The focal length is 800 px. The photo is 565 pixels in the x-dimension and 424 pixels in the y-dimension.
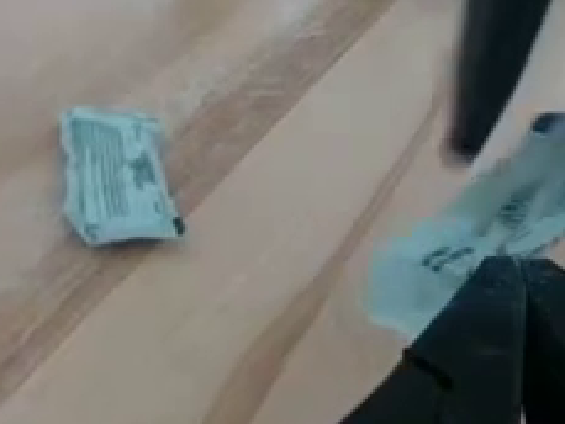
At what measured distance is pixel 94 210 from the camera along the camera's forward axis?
229mm

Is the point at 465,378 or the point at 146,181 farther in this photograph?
the point at 146,181

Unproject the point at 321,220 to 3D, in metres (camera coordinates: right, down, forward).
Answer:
(0.013, 0.002, 0.248)

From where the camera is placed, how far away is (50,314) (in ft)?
0.68

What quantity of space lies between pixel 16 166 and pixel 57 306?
0.05 m

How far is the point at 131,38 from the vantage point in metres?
0.30

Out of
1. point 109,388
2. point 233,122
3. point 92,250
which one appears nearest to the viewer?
point 109,388

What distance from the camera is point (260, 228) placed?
0.792 ft

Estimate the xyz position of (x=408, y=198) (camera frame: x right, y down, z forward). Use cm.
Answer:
(4.2, -0.4, 26.4)

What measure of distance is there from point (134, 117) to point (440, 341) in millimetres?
198

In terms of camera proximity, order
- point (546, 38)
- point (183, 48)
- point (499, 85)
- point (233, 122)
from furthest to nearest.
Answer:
point (546, 38)
point (183, 48)
point (233, 122)
point (499, 85)

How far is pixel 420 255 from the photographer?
133 mm

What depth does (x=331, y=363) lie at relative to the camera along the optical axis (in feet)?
0.69

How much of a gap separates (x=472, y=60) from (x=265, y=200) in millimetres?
132

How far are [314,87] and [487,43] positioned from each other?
180mm

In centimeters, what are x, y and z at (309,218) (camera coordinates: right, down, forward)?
(0.9, 0.2, 24.8)

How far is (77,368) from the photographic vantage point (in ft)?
0.65

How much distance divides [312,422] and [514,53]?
11.0 cm

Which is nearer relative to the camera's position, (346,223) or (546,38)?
(346,223)

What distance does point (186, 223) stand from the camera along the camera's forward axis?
0.778 feet

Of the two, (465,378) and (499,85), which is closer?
(465,378)

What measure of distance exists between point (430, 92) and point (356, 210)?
0.09 metres

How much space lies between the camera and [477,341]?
0.255ft
